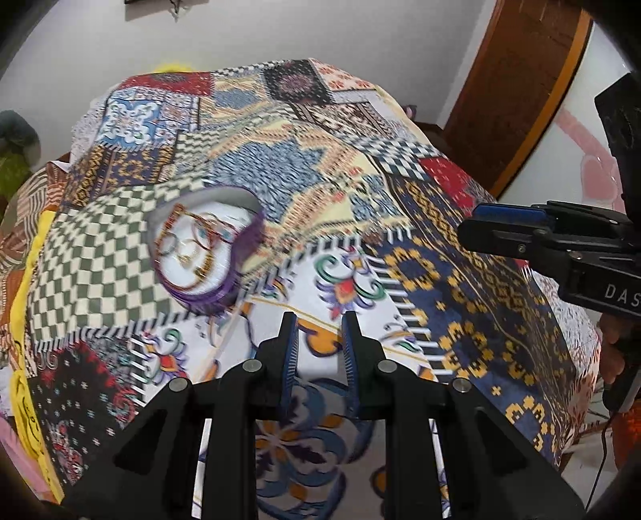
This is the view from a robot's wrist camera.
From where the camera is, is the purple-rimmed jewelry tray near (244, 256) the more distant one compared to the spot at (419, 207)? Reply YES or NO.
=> NO
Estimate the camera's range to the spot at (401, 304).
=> 15.3 cm
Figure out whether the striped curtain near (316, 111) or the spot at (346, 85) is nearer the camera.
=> Not in the image
